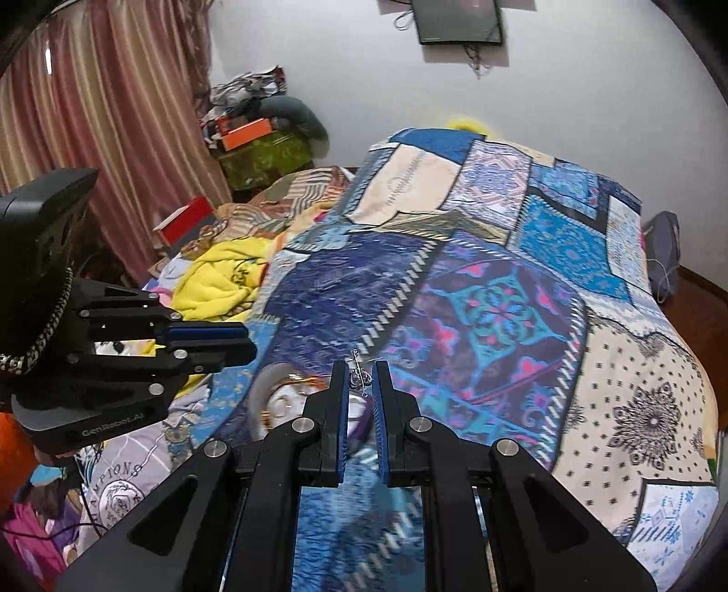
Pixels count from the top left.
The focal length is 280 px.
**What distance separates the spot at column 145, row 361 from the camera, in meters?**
0.106 meters

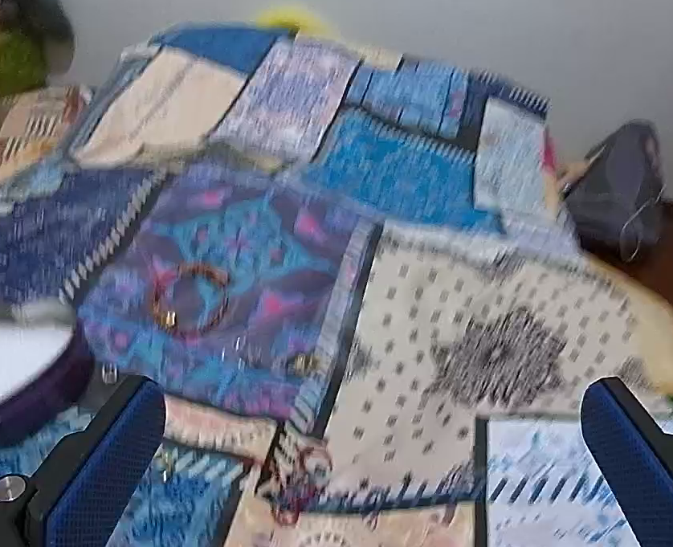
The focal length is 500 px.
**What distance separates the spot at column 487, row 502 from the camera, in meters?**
0.215 meters

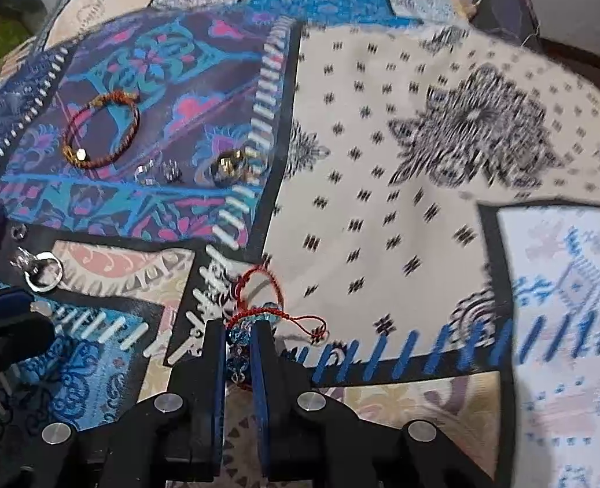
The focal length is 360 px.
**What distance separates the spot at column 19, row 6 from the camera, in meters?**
0.975 meters

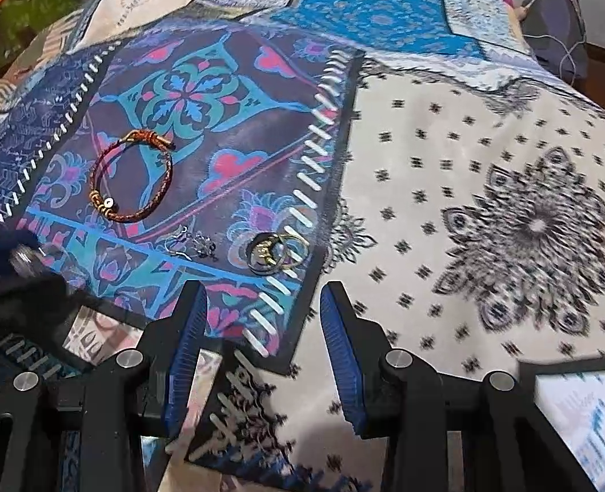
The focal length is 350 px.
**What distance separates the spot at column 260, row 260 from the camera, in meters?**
0.172 meters

